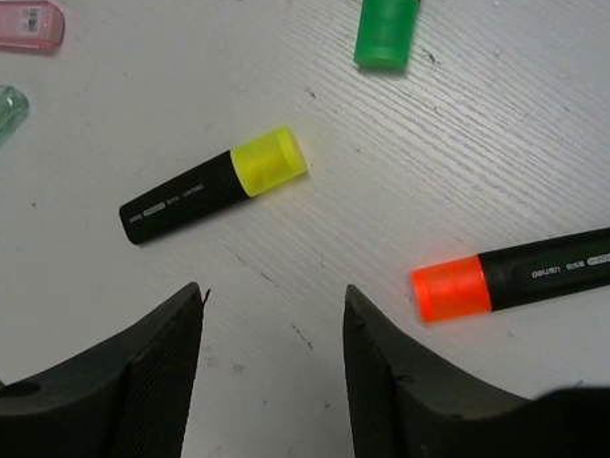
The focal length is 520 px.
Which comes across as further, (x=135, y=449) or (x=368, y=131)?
(x=368, y=131)

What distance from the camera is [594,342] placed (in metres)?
0.241

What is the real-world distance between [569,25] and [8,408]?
0.268m

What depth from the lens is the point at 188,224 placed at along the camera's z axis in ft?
0.908

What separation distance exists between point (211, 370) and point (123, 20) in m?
0.203

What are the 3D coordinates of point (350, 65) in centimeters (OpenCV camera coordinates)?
(2.3, -8.3, 26.6)

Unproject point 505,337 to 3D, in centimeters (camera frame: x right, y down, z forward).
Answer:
(9.6, 5.2, 25.0)

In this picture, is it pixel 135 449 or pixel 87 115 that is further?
pixel 87 115

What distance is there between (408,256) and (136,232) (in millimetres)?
144

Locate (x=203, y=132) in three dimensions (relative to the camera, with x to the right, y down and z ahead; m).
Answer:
(-0.055, -0.052, 0.283)

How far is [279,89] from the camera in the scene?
27.4cm

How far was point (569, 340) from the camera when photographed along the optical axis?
9.59 inches

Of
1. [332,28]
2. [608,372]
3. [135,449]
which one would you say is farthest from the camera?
[332,28]

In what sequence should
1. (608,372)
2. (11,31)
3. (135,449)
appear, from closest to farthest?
1. (135,449)
2. (608,372)
3. (11,31)

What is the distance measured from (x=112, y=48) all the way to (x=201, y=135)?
0.076m

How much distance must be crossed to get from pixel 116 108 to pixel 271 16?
10.1 cm

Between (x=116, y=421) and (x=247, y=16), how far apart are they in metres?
0.245

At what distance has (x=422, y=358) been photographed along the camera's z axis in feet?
0.306

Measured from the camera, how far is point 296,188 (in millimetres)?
272

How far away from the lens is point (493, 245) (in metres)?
0.251

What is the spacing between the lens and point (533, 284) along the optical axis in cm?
23.4

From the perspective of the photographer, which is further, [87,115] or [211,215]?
[87,115]

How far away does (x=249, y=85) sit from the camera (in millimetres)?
277
